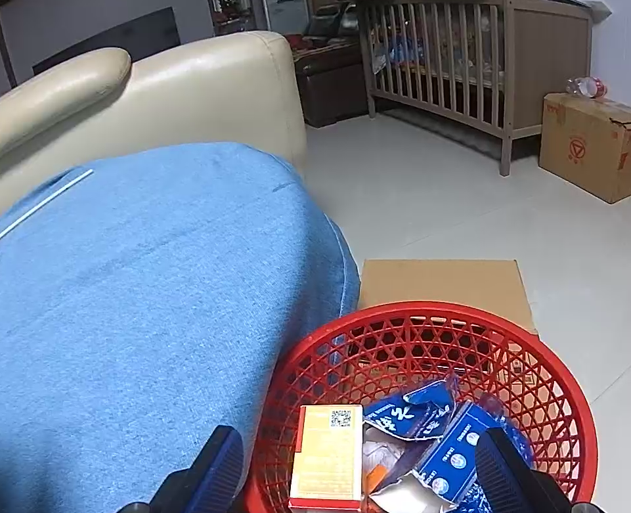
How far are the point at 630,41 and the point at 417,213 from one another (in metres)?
1.379

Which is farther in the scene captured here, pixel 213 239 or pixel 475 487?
pixel 213 239

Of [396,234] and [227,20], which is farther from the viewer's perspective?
[227,20]

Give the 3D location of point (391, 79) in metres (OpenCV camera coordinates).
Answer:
(0.420, -1.062, 2.198)

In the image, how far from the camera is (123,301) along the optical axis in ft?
1.057

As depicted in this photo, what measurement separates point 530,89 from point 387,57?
3.096 feet

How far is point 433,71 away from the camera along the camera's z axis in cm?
183.7

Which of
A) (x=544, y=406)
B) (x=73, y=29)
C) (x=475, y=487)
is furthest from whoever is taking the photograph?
(x=73, y=29)

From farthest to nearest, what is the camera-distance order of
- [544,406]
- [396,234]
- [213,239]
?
[396,234] → [213,239] → [544,406]

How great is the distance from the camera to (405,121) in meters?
2.411

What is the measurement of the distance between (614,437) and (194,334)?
0.879 meters

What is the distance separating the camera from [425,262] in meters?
0.550

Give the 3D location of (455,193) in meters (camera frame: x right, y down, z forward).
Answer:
(0.565, -0.271, 1.576)

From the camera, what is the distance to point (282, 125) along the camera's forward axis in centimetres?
91.2

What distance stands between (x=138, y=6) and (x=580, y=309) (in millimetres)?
4684

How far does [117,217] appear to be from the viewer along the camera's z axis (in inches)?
18.89

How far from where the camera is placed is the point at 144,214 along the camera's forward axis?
18.21 inches

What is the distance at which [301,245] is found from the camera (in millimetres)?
334

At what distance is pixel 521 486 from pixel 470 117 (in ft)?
6.319

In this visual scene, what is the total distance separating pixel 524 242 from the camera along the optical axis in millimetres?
1247

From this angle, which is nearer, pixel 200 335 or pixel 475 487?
pixel 475 487

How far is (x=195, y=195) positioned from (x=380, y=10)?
2.075m

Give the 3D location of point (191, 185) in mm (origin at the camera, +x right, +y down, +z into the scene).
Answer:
(-161, -95, 504)
